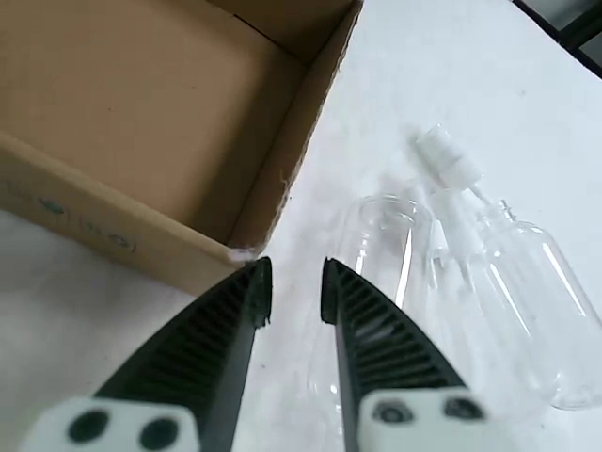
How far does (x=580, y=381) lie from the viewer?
26.3cm

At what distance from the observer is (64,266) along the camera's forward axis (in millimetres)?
166

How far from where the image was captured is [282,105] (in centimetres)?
24.3

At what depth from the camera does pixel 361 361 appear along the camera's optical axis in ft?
0.308

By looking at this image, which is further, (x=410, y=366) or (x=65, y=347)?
(x=65, y=347)

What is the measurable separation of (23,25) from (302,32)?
138mm

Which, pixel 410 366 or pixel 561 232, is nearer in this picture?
pixel 410 366

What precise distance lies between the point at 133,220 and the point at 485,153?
0.838ft

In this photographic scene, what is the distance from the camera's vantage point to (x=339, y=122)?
25.7 centimetres

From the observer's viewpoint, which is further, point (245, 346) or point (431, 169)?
point (431, 169)

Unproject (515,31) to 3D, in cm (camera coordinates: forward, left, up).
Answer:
(39.8, -19.4, 18.2)

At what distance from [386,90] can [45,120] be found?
0.197 m

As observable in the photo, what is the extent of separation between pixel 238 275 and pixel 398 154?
6.55 inches

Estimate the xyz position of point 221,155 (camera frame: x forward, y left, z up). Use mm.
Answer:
(214, 44, 35)

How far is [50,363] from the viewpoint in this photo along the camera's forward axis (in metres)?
0.150

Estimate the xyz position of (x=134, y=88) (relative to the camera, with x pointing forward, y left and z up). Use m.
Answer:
(0.206, 0.084, 0.067)

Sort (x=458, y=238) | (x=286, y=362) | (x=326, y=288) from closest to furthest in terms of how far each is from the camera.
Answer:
(x=326, y=288) → (x=286, y=362) → (x=458, y=238)

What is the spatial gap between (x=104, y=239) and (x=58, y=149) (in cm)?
5.5

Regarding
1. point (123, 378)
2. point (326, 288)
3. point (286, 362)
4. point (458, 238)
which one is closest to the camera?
point (123, 378)

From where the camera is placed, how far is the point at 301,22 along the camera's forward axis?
23.9 centimetres

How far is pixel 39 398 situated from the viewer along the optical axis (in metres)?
0.145

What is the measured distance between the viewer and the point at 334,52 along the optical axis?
20.6 centimetres

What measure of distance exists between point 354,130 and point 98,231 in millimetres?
160
